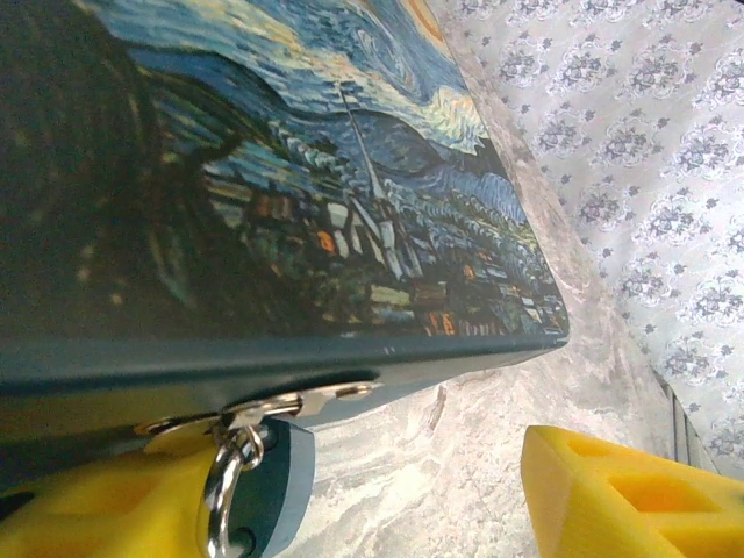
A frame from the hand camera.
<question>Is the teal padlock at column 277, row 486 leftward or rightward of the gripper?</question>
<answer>Left.</answer>
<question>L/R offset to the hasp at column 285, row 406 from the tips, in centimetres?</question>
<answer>1.5 cm to the left.</answer>
